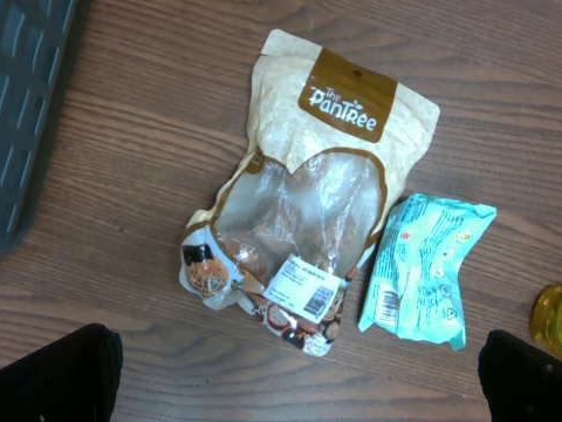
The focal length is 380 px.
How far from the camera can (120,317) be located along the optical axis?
305 millimetres

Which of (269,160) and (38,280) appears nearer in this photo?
(269,160)

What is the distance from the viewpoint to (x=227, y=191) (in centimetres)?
28.7

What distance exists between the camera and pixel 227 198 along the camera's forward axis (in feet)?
0.936

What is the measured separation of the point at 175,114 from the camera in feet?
1.017

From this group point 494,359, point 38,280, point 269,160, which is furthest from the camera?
point 38,280

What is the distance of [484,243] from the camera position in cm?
31.8

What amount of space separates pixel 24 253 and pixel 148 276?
97mm

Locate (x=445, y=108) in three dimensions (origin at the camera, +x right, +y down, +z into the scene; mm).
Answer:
(141, -88, 319)

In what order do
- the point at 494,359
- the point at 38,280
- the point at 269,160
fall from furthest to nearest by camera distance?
the point at 38,280
the point at 269,160
the point at 494,359

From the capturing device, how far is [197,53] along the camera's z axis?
312 millimetres

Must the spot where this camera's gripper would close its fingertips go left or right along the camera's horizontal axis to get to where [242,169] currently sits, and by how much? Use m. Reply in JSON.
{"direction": "left", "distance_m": 0.032}

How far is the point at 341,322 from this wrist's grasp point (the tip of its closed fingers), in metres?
0.229

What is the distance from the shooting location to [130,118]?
308 mm

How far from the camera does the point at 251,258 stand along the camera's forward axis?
0.279 meters

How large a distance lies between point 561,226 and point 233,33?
1.072 ft

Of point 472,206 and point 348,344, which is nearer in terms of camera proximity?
point 472,206

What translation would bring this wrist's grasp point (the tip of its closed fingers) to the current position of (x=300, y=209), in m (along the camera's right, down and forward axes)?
(0.011, -0.035, 0.183)

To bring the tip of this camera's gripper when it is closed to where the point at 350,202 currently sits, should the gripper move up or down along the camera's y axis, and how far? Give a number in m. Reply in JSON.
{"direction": "up", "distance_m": 0.041}

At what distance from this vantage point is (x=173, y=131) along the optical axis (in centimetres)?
31.0

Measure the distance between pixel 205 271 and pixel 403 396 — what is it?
0.644ft

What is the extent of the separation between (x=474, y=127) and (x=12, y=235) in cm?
36.6

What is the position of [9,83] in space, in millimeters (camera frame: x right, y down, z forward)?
(-152, -71, 218)

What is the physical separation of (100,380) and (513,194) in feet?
1.111

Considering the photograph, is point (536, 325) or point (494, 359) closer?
point (494, 359)

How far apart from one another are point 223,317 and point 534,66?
34.4 centimetres

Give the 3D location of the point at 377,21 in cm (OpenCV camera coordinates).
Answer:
(8.2, -16.1, 31.9)
